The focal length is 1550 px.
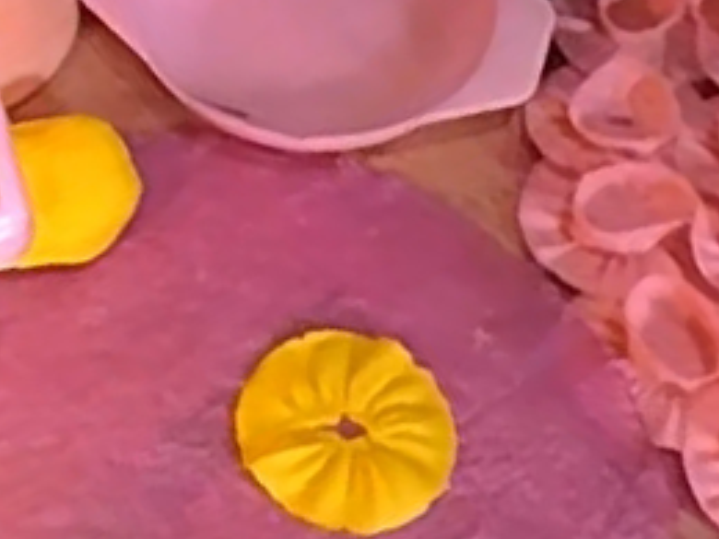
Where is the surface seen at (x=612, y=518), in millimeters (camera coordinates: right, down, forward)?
(88, 87, 551)

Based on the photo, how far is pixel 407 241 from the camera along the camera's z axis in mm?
613

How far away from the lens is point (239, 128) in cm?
63.7

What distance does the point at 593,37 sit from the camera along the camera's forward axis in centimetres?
67.0

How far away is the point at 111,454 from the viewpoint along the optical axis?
55.3 centimetres

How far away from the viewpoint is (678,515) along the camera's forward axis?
553 millimetres

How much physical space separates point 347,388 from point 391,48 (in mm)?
171

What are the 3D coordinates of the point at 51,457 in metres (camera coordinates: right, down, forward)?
(-0.111, 0.068, 0.552)

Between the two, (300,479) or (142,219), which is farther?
(142,219)

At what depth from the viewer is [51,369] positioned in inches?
22.49

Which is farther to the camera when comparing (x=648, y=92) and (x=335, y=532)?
(x=648, y=92)

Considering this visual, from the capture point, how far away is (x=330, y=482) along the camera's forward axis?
552mm

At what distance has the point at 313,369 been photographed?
0.575 metres

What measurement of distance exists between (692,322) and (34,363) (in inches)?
9.63

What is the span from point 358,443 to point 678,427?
4.52 inches

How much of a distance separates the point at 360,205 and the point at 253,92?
0.275 ft

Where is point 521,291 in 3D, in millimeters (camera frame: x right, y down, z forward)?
(62, 8, 599)

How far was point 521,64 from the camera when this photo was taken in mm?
624

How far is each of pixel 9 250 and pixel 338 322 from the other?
0.518 feet

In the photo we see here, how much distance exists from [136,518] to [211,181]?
0.500ft

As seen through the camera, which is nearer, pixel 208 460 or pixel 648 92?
pixel 208 460
